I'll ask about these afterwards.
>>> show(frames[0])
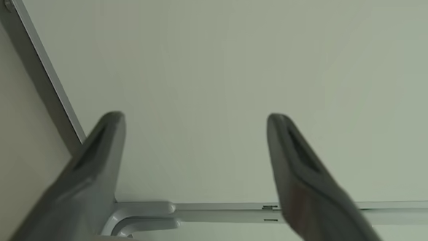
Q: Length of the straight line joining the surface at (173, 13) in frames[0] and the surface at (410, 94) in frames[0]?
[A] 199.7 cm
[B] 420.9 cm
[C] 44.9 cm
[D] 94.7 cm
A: C
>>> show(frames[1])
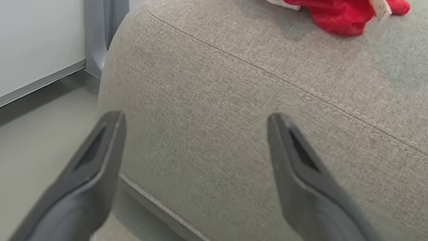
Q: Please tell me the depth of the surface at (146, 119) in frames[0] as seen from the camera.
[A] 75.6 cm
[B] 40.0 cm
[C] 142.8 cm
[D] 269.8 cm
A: A
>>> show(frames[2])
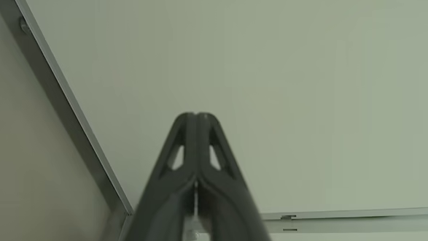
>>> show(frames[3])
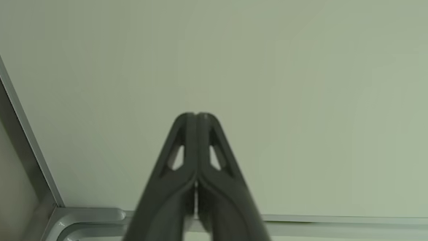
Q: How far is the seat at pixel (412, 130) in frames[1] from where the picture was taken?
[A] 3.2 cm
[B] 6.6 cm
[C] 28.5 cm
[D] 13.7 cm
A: C
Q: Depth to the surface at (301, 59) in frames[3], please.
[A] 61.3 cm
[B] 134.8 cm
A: A
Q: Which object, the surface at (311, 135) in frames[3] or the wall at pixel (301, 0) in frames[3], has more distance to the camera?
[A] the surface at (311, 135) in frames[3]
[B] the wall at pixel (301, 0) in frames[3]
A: A
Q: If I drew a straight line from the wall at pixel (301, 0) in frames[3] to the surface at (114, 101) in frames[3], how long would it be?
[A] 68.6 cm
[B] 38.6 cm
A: B
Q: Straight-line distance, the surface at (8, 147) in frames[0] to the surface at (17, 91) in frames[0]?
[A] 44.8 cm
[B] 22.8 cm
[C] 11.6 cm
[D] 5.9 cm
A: C
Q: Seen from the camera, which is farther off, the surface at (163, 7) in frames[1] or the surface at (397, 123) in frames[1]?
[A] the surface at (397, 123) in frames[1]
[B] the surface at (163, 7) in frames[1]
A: B
